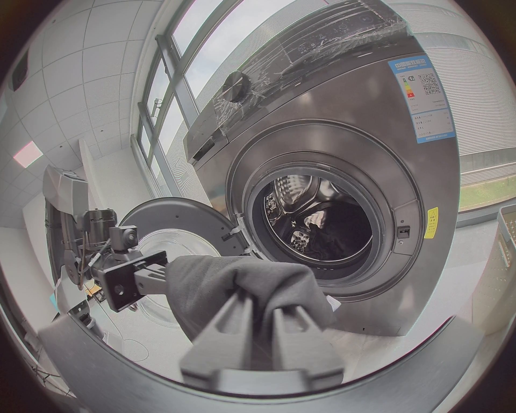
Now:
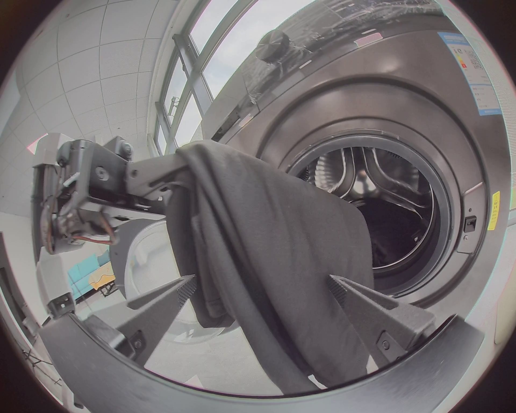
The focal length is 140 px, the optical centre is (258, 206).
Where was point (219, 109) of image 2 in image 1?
[198, 134]
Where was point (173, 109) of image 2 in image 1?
[156, 110]
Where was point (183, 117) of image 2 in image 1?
[166, 117]
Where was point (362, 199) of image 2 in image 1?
[329, 201]
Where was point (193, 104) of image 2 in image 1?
[175, 105]
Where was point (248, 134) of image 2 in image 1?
[222, 158]
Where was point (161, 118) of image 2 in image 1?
[144, 119]
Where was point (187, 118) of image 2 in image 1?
[169, 118]
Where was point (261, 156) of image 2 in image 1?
[232, 177]
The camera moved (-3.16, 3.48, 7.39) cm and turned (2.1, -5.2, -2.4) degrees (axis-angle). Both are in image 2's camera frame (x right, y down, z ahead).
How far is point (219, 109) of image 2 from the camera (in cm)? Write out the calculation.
Match in image 1: (198, 134)
Lens distortion: too large to triangulate
Depth: about 27.0 cm
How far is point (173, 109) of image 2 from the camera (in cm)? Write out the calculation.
Match in image 1: (156, 110)
Lens distortion: too large to triangulate
Depth: about 168.7 cm
